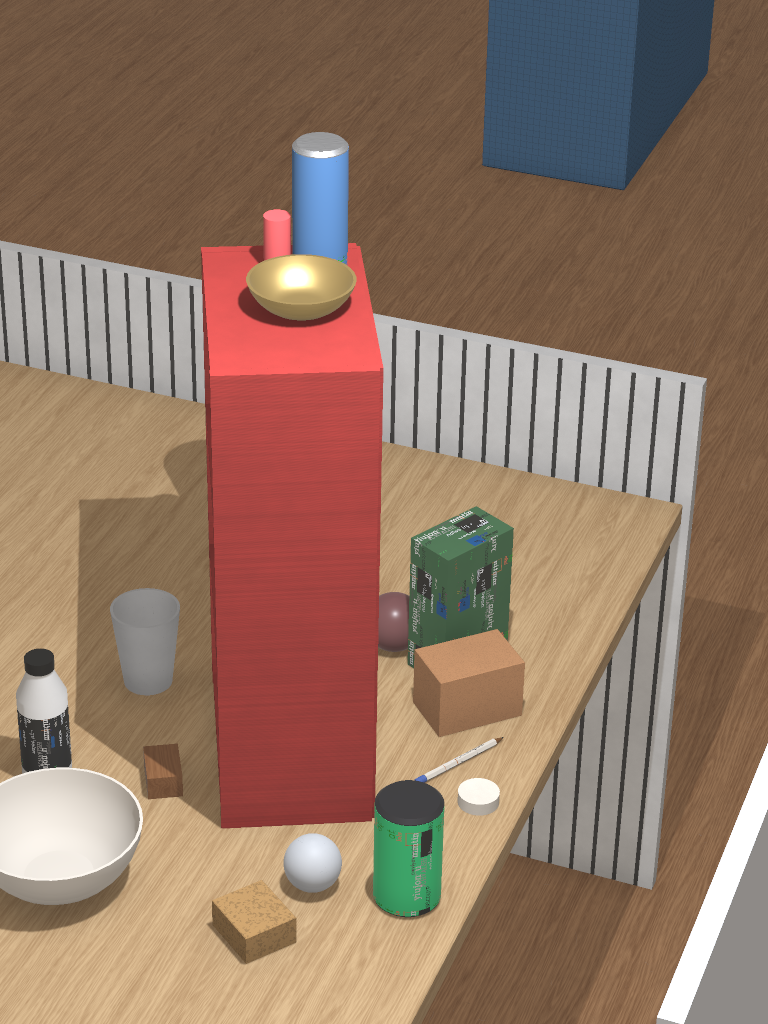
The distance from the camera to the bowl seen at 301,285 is 2.29 m.
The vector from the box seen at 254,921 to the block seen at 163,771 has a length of 0.25 m.
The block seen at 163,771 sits 2.47 m from the camera.
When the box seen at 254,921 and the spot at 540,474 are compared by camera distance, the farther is the spot at 540,474.
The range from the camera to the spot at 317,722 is 2.37 m.
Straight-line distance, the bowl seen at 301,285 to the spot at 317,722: 0.43 m.
